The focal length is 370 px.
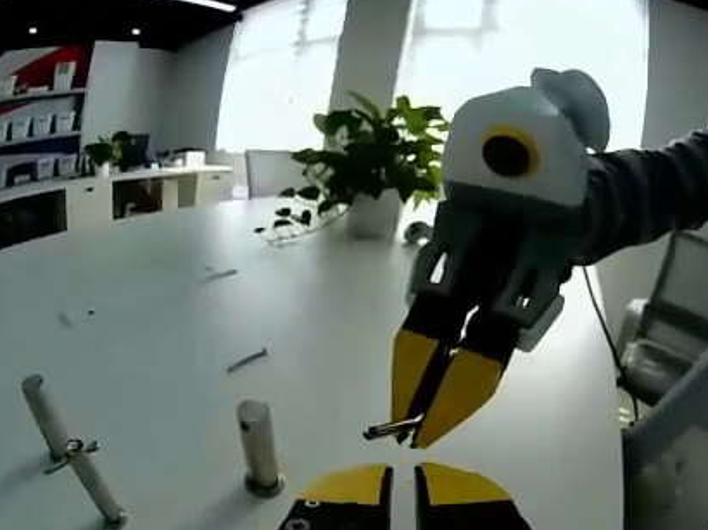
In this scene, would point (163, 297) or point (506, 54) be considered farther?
point (506, 54)

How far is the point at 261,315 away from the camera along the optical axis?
0.441m

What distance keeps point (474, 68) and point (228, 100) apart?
298.0cm

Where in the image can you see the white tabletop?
[163, 289]

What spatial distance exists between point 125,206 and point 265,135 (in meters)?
1.718

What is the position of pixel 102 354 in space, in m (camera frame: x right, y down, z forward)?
(-0.268, 0.084, 0.310)

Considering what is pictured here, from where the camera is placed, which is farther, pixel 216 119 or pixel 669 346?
pixel 216 119

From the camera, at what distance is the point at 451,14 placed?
7.453 feet

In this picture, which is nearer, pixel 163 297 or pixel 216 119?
pixel 163 297

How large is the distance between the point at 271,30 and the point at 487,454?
4.402 metres

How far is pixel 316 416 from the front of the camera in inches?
10.84

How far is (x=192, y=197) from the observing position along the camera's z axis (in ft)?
10.315

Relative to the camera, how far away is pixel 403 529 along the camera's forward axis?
0.580 ft

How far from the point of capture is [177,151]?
3.656 meters

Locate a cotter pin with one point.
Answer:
(385, 432)

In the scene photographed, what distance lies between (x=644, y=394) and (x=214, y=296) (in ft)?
3.997

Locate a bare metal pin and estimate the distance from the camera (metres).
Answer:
(256, 449), 0.183 metres

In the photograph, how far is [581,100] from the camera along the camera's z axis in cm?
13.9

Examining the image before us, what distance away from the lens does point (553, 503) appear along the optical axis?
0.190 meters

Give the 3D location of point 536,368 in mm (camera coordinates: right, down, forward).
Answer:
(210, 118, 374)
